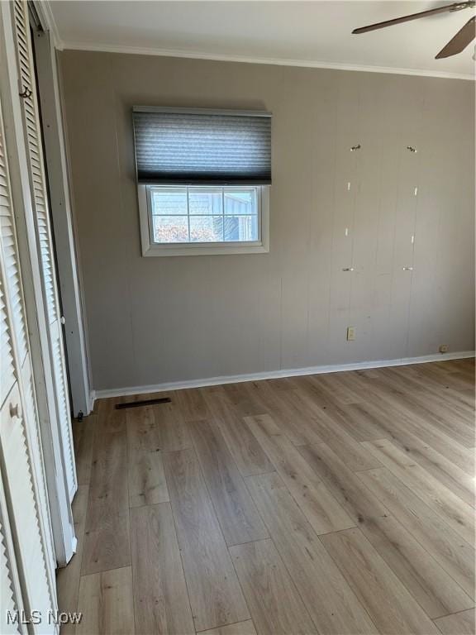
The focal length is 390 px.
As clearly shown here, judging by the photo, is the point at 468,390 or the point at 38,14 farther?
the point at 468,390

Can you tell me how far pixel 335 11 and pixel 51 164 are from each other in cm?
192

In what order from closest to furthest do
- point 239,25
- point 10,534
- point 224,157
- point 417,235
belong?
point 10,534, point 239,25, point 224,157, point 417,235

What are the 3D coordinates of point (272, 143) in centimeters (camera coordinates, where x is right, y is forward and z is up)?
(27, 306, 135)

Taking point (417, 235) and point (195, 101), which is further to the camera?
point (417, 235)

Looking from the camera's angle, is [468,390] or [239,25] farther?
[468,390]

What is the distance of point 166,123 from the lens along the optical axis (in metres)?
2.81

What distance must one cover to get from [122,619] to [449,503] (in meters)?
1.53

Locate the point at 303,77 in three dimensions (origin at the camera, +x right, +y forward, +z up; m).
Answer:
(0.51, 3.04, 1.85)

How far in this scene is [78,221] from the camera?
2836 mm

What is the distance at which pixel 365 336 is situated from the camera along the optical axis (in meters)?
3.65

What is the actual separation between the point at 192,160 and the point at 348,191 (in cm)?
133

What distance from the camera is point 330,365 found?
11.9ft

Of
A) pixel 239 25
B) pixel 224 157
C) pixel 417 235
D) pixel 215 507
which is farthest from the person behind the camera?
pixel 417 235

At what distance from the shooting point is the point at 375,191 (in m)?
3.38

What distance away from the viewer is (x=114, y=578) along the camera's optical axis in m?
1.53

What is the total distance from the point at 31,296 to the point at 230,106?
234cm

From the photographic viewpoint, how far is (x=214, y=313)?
3.24 metres

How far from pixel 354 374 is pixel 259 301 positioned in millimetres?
1125

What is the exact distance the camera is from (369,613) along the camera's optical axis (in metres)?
1.38

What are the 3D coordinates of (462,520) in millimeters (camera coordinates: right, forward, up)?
(1024, 1801, -926)

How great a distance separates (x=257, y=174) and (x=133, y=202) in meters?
0.97

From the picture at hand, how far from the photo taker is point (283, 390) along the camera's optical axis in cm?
323
